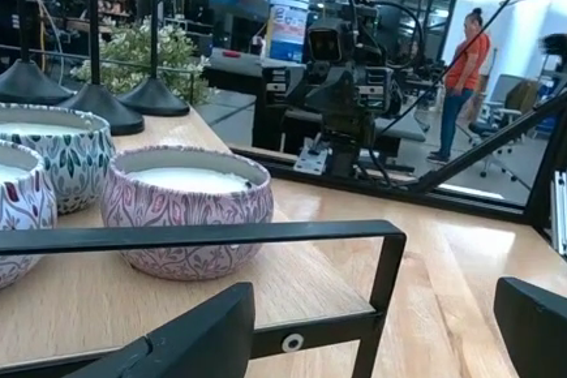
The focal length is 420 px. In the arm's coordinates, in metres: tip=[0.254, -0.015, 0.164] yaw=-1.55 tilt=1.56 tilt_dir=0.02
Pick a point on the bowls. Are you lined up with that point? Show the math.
Bowls: pixel (185, 205)
Going straight down, the gripper lands: below the image
Offset right in the image ≈ -0.058 m
Offset up in the image ≈ 0.030 m
Image right, in the arm's axes = (cos(yaw), sin(yaw)) = (cos(-1.55), sin(-1.55)) = (0.021, -1.000)
Image up, in the arm's axes = (-sin(yaw), cos(yaw)) = (1.000, 0.021)
Move = offset right * image right + offset up * image up = -0.058 * (0.021, -1.000) + 0.030 * (1.000, 0.021) = (0.029, 0.059) m
Goal = tip + move = (0.254, -0.015) + (0.029, 0.059) = (0.283, 0.044) m
Length of the move = sqrt(0.029^2 + 0.059^2) = 0.066 m
Lined up (within 0.02 m)? 0.066 >= 0.02, so no
